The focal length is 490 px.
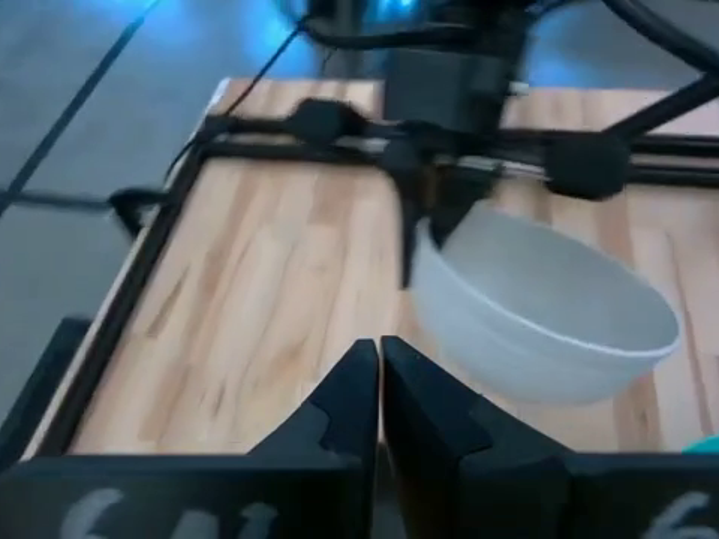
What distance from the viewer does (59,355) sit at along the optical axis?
0.845 metres

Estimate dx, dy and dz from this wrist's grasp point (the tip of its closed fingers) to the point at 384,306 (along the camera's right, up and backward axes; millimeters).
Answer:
(24, -22, -452)

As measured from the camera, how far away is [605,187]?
0.248 metres

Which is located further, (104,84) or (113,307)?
(104,84)

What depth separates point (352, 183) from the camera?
675 millimetres

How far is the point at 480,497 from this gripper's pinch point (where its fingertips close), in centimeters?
5.8

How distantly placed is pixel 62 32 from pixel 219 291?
2.803m

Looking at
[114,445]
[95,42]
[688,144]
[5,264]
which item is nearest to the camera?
[114,445]

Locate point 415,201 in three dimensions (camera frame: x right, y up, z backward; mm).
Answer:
(32, 39, -283)

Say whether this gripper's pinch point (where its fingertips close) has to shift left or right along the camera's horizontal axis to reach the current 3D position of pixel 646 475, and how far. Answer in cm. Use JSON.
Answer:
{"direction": "right", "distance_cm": 1.7}

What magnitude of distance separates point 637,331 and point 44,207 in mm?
2114

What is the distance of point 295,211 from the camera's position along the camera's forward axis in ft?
2.138

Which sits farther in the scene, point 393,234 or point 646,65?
point 646,65

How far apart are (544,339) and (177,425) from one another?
407 millimetres

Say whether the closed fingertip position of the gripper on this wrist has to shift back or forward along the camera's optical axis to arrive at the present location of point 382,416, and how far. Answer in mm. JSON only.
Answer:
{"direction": "back", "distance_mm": 17}

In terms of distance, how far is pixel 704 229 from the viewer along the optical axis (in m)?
0.593

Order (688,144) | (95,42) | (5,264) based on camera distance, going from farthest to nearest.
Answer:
(95,42), (5,264), (688,144)

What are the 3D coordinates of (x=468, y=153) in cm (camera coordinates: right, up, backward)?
(5.9, 6.4, -27.2)

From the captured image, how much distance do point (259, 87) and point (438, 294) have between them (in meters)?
0.669

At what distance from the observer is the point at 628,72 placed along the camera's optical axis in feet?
6.828

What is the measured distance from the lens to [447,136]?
241 millimetres

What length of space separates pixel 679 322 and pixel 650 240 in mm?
382

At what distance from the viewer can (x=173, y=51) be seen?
2.373m

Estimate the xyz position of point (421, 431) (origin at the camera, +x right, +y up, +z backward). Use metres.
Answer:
(0.009, -0.024, -0.072)

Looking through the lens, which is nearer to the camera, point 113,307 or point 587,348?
point 587,348

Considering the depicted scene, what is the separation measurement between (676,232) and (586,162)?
43.4 centimetres

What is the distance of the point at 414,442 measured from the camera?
0.076 m
